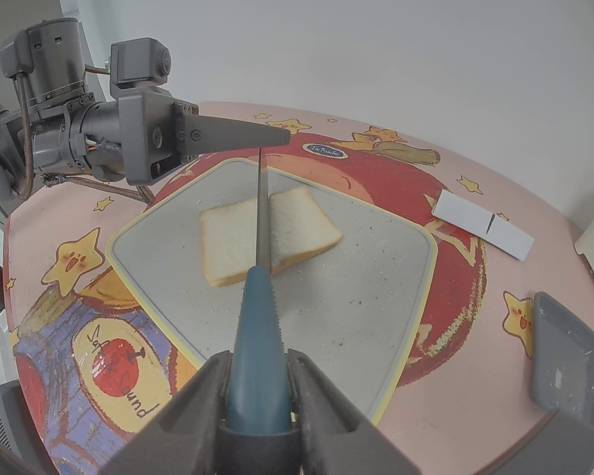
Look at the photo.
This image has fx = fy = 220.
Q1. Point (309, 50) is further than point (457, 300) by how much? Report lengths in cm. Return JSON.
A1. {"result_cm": 19.8}

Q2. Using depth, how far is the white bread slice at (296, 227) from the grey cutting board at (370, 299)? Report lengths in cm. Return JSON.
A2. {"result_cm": 7.8}

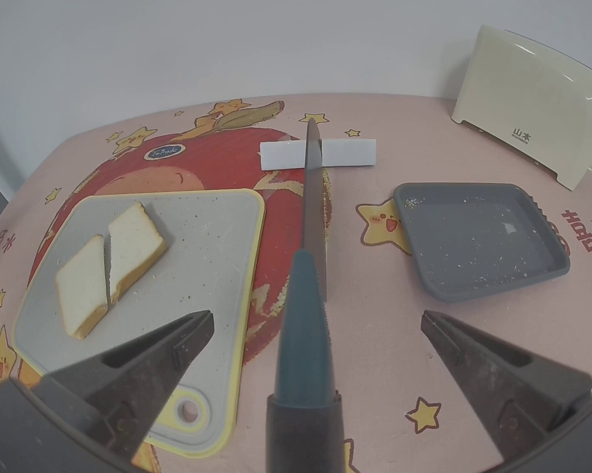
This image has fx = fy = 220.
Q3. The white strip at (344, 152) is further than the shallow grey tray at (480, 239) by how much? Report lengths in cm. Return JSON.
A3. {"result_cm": 5.4}

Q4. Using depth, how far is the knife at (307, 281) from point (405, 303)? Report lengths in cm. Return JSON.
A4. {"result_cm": 8.7}

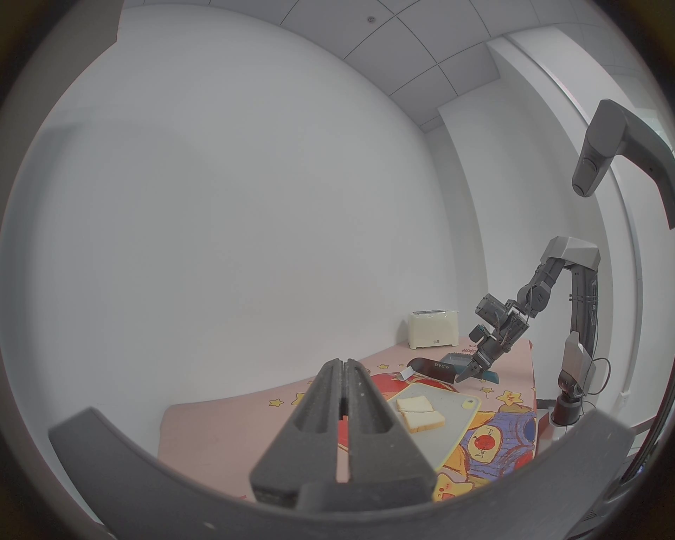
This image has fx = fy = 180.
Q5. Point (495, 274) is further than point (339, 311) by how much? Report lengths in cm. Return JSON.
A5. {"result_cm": 53.3}

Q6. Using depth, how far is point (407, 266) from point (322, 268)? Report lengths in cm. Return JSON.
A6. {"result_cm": 57.3}

